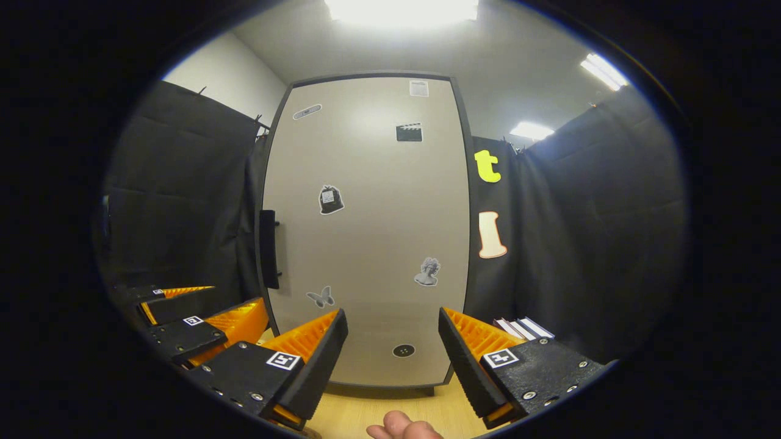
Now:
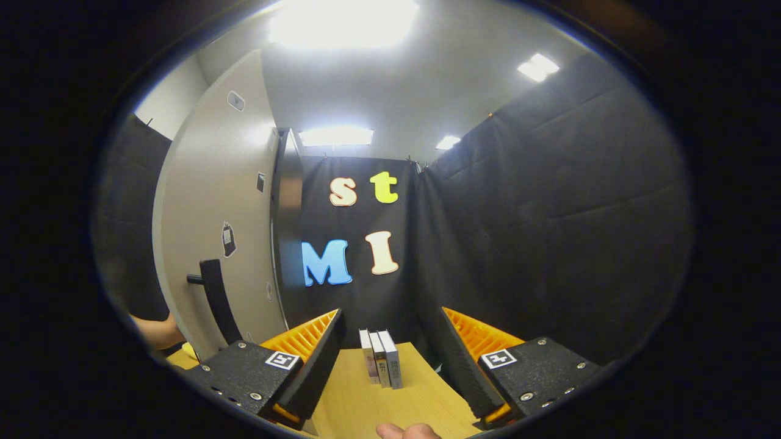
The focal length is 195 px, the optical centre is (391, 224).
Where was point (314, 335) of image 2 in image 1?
on the gripper
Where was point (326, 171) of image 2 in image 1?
hidden
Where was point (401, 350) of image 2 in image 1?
hidden
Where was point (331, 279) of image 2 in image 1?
hidden
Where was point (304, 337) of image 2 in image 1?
on the gripper
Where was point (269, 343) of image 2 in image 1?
on the gripper
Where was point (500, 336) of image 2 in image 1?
on the gripper
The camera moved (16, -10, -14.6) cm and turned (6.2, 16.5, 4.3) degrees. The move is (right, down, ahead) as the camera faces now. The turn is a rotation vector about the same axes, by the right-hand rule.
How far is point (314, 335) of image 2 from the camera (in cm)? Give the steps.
Same point in image 1: it moves with the camera, so can't triangulate
Estimated depth ≈ 10.1 cm
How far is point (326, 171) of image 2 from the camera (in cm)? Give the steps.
Same point in image 1: hidden, so can't triangulate
Estimated depth ≈ 151.5 cm
